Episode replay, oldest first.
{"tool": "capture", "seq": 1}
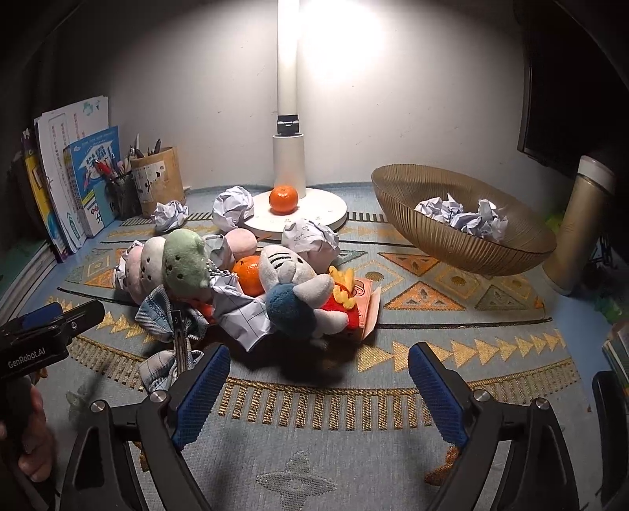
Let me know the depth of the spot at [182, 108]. 32.1 centimetres
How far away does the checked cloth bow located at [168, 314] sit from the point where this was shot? 15.2 centimetres
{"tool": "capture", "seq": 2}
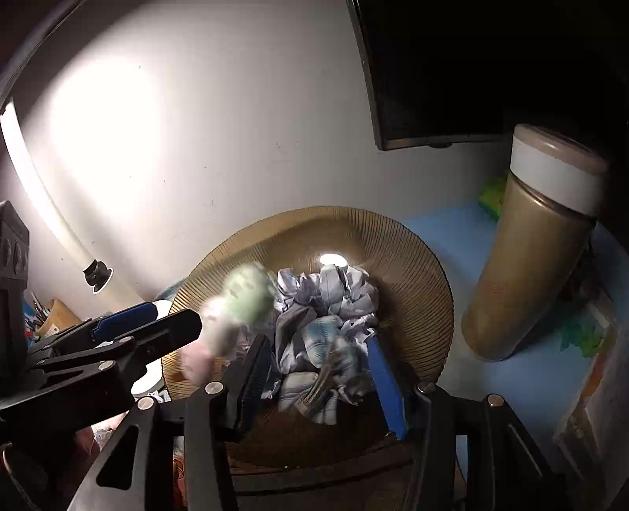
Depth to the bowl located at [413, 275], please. 21.1 centimetres
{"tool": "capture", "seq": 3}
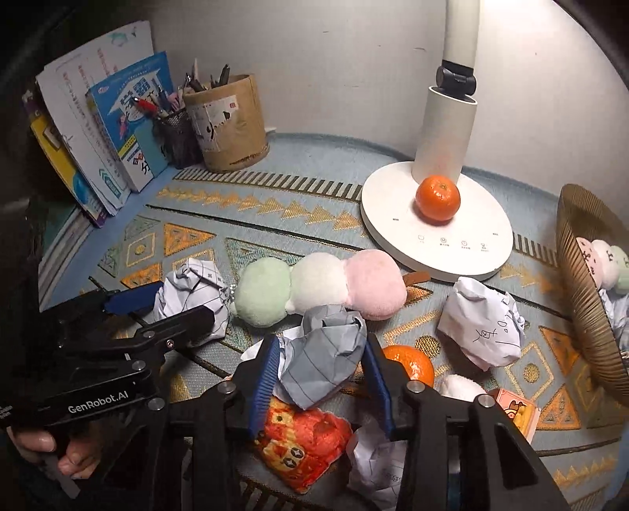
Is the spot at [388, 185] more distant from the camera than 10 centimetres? Yes
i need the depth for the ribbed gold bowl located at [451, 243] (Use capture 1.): 19.4 centimetres
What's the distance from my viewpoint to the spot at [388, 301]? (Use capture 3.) 14.2 centimetres
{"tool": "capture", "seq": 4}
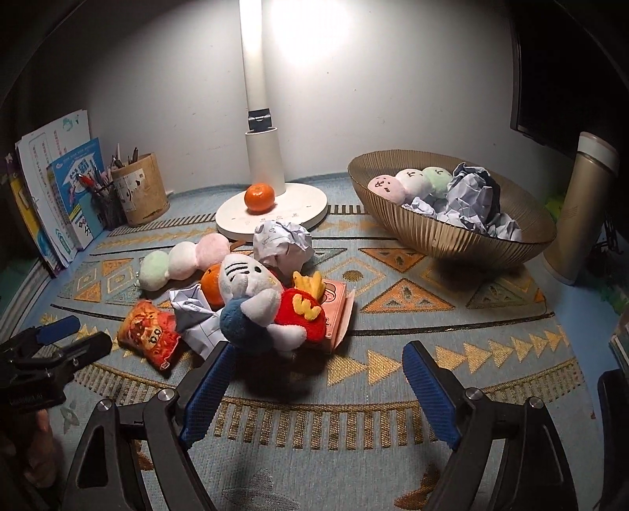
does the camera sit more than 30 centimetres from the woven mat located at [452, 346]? No
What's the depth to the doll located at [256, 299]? 11.7 centimetres
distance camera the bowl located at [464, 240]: 15.9 centimetres
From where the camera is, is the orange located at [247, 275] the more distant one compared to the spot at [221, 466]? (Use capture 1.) Yes
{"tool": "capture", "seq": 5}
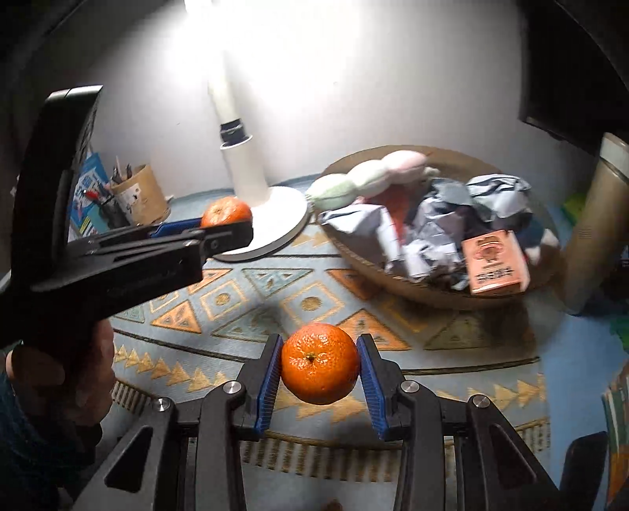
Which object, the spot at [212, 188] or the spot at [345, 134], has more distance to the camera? The spot at [212, 188]
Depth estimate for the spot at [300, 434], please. 15.4 centimetres
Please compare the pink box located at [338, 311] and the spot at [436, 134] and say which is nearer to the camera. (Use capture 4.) The pink box located at [338, 311]
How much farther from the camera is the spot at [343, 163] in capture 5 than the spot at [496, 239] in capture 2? 14.2 centimetres
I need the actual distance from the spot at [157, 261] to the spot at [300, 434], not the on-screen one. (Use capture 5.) 15.2 centimetres
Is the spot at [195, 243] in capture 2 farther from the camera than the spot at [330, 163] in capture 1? No
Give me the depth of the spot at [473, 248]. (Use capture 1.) 18.1 centimetres
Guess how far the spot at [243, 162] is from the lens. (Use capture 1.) 39.6 centimetres
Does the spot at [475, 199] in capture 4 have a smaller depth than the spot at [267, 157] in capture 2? Yes
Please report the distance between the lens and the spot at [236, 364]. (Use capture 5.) 20.0 centimetres
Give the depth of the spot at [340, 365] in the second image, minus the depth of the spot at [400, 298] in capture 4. -3.9 centimetres
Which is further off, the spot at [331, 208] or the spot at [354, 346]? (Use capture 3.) The spot at [331, 208]
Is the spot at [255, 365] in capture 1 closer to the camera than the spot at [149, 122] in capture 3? Yes
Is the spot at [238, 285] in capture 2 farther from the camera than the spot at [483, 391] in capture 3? Yes
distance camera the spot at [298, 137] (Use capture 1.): 29.7 centimetres
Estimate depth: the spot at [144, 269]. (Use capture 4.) 21.2 centimetres
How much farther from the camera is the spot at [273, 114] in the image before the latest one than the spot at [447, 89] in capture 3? 18.7 centimetres
